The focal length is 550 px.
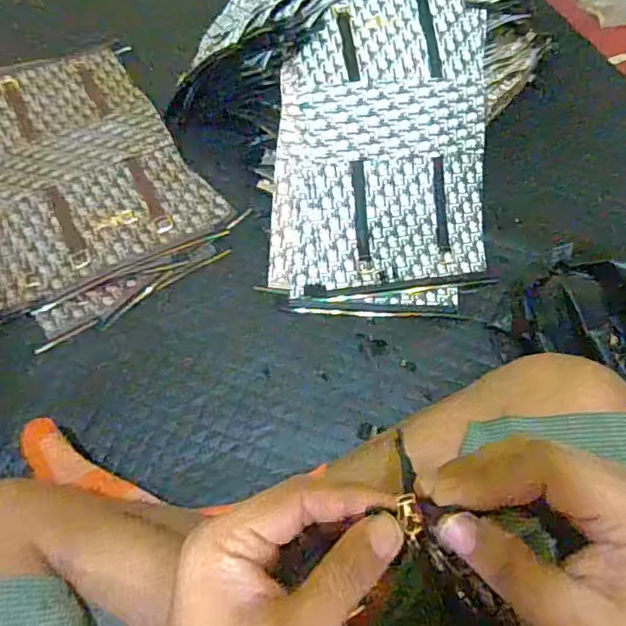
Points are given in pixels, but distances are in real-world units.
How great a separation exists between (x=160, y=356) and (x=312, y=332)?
179mm

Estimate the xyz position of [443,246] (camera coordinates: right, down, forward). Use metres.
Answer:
(0.174, -0.089, 0.701)

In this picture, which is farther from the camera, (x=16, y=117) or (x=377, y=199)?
(x=16, y=117)

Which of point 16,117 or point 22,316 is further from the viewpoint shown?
point 16,117

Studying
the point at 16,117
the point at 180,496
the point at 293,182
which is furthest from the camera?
the point at 16,117

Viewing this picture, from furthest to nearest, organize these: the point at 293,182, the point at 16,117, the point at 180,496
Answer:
the point at 16,117 → the point at 293,182 → the point at 180,496

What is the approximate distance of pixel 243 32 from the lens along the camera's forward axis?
699 millimetres

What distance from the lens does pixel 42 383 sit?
0.666 metres

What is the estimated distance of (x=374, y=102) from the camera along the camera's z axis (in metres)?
0.636

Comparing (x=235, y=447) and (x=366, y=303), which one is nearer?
(x=235, y=447)

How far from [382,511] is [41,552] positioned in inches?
11.46

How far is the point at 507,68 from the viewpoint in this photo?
0.759m

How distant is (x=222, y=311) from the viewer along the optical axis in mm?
702

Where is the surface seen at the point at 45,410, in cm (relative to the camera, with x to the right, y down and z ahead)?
(-28.1, 9.7, 65.0)

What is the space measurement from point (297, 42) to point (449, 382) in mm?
478

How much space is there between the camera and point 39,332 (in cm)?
68.7

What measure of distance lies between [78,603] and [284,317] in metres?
0.356

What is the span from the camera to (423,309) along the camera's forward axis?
69.8 centimetres

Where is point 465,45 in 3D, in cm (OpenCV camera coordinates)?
(20.1, -35.0, 65.5)

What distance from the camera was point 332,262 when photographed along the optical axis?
683 millimetres

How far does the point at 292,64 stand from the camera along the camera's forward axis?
676 mm

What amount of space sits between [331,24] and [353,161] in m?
0.204

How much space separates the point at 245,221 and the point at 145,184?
0.154 metres
